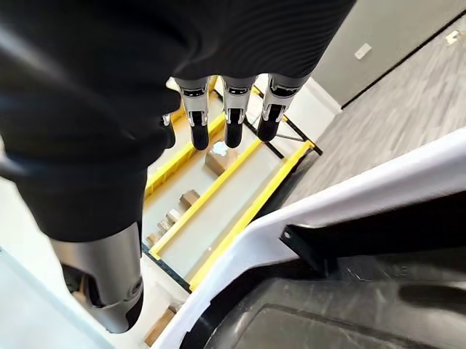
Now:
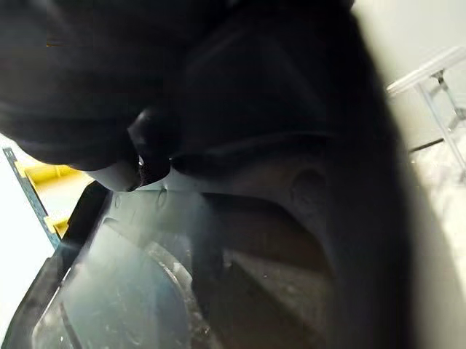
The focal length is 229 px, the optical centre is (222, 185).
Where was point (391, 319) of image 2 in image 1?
on the gripper
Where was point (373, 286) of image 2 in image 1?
on the gripper
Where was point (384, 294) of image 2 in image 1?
on the gripper
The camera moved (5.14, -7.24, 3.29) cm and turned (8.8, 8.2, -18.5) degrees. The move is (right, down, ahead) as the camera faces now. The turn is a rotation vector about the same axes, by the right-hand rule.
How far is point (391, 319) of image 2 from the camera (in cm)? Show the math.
Same point in image 1: it moves with the camera, so can't triangulate
Estimated depth: about 4.9 cm
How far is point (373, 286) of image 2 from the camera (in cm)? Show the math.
Same point in image 1: it moves with the camera, so can't triangulate
Estimated depth: about 6.0 cm
